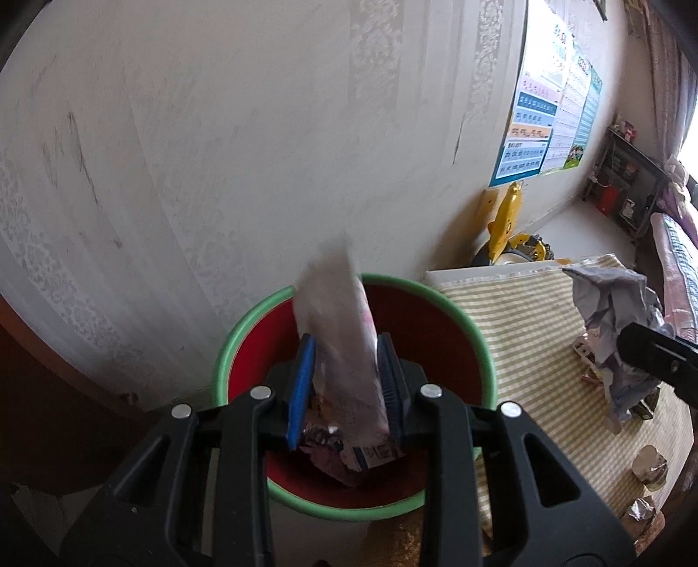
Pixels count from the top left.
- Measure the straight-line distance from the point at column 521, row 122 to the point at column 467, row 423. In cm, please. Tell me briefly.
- roughly 76.1 centimetres
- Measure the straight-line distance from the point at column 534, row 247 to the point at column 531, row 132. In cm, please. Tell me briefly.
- roughly 38.4 centimetres
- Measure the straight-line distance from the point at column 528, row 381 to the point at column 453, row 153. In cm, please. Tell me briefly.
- roughly 43.3 centimetres
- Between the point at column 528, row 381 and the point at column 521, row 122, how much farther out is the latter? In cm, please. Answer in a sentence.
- The point at column 521, row 122 sits 28.8 centimetres further back.
